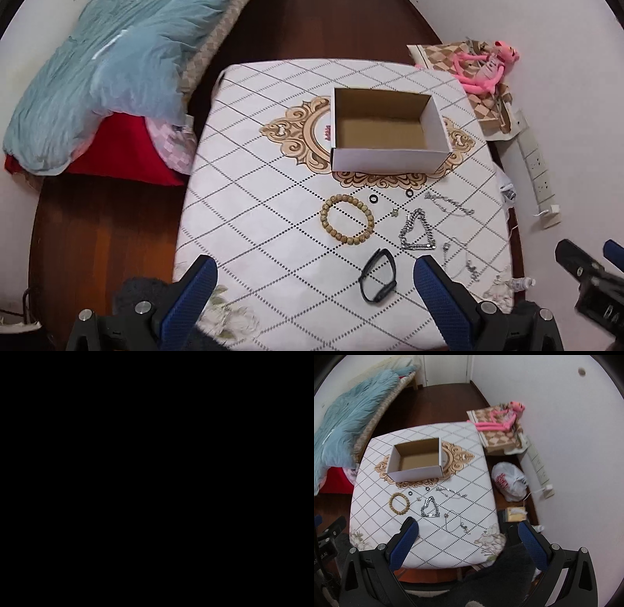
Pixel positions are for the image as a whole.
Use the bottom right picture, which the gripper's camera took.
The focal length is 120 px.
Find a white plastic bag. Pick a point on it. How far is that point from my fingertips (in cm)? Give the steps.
Where the fingertips would meet: pixel (469, 519), depth ≈ 12.9 cm
White plastic bag: pixel (509, 480), depth ≈ 70.7 cm
Forward = object depth - fingertip depth = 70.7 - 12.9 = 57.8 cm
Right of the fingertips ≈ 25.6 cm
Down from the fingertips ≈ -7.0 cm
Distance = sqrt(forward^2 + right^2 + down^2) = sqrt(57.8^2 + 25.6^2 + (-7.0)^2) = 63.6 cm
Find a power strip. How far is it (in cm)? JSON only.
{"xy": [538, 469], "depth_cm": 67.0}
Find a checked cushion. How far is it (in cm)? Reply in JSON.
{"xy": [497, 439], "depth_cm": 78.4}
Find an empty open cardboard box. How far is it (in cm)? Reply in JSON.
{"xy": [416, 459], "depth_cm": 41.0}
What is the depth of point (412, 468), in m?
0.395
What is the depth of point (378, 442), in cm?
44.5
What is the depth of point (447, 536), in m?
0.320
